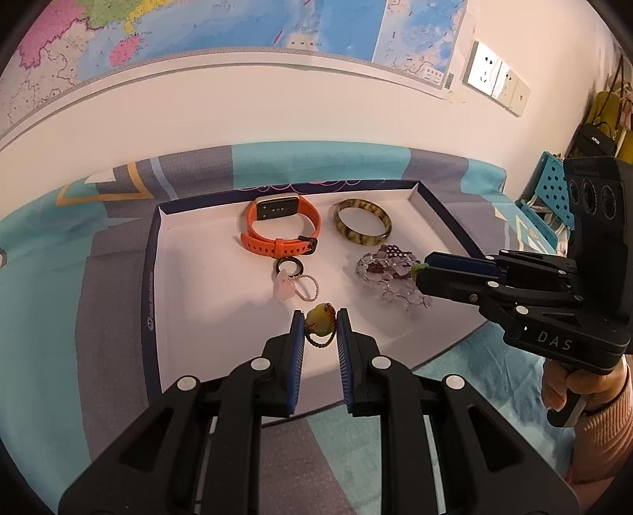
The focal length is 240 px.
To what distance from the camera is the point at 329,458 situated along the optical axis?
0.360 feet

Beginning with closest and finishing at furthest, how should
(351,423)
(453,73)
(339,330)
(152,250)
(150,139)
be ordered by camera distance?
(339,330)
(351,423)
(152,250)
(150,139)
(453,73)

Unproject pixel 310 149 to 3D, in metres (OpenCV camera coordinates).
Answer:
(-0.010, -0.126, 0.272)

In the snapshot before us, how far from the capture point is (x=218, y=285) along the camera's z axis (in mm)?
173

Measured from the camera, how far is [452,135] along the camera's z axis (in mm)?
347

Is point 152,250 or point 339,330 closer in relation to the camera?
point 339,330

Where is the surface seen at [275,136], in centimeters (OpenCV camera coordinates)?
(-5.1, -13.9, 25.8)

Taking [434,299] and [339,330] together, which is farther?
[434,299]

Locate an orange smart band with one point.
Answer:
[277,226]

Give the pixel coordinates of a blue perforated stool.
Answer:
[548, 198]

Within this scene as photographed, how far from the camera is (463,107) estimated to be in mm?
305

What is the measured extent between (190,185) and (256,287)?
15.0 cm

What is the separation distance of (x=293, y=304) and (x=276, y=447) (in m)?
0.103

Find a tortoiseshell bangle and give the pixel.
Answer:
(362, 225)

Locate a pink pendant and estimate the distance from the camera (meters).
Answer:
(286, 287), 0.177 meters

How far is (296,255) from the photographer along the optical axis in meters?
0.206

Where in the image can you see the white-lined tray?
(152,285)

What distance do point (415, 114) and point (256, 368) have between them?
0.369 meters

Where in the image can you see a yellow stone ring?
[319, 320]

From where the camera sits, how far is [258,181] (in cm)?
26.7

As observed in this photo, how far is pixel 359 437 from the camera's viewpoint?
0.122 meters

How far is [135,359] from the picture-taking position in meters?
0.122

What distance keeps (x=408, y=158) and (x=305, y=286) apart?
0.865ft
